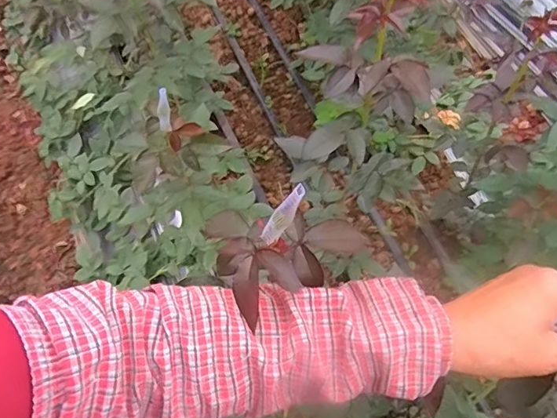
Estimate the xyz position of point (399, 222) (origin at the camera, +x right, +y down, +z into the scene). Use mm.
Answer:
(280, 31, 1071)

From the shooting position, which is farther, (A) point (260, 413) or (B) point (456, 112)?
(B) point (456, 112)

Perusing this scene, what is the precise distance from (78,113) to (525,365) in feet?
3.831

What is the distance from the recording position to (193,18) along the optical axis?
1.241 m

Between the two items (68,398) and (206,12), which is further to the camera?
(206,12)

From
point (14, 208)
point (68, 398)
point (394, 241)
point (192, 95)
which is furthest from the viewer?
point (14, 208)

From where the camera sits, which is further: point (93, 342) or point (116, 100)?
point (116, 100)

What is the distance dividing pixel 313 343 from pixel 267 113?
3.008 feet

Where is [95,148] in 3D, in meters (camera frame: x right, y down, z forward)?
(-0.451, -0.149, 1.153)

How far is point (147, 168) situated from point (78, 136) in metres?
0.792

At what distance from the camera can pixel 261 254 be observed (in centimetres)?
31.9

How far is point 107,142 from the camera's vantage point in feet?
3.838

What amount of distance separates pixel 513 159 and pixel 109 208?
33.63 inches

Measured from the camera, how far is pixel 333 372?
32.7cm

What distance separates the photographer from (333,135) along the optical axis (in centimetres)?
56.1

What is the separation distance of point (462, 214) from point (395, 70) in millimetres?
587

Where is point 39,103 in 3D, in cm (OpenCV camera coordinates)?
(-63.6, -28.2, 125.0)

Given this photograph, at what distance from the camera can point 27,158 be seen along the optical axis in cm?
156.8

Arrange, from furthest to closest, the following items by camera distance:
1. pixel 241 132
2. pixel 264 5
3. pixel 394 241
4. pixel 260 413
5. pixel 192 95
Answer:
pixel 264 5 → pixel 241 132 → pixel 394 241 → pixel 192 95 → pixel 260 413

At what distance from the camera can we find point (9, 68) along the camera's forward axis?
1.673m

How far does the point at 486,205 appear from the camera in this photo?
0.784m

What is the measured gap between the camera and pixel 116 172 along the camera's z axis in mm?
1116

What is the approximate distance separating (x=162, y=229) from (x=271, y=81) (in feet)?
1.528
